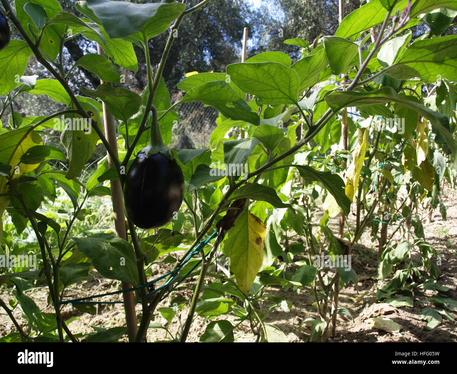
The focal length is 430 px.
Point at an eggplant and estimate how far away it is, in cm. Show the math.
Pixel: (153, 184)
Endpoints: (149, 229), (154, 108)
Size in pixels = sqrt((154 - 149)^2 + (229 - 108)^2) = 121 px
True size ≈ 17.7 cm
Depth = focal length * true size / size in pixels = 430 * 17.7 / 121 = 62.9 cm
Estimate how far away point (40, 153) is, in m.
0.735
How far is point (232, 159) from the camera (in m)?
0.633
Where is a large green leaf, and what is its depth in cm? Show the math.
Pixel: (222, 100)
Endpoints: (190, 88), (259, 118)
Size in pixels = sqrt((259 - 190)^2 + (118 - 88)^2) = 75 px
True size ≈ 11.7 cm
Depth = focal length * true size / size in pixels = 430 * 11.7 / 75 = 67.1 cm
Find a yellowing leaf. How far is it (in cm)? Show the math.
Pixel: (246, 249)
Endpoints: (243, 292), (248, 211)
Size in pixels = sqrt((248 - 243)^2 + (292 - 211)^2) = 81 px
True size ≈ 15.5 cm
Depth = focal length * true size / size in pixels = 430 * 15.5 / 81 = 82.3 cm
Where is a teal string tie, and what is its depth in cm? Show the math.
Pixel: (149, 283)
Endpoints: (52, 303), (216, 235)
Size in pixels = sqrt((216 - 52)^2 + (303 - 235)^2) = 178 px
True size ≈ 31.8 cm
Depth = focal length * true size / size in pixels = 430 * 31.8 / 178 = 76.8 cm
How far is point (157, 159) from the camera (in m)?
0.632
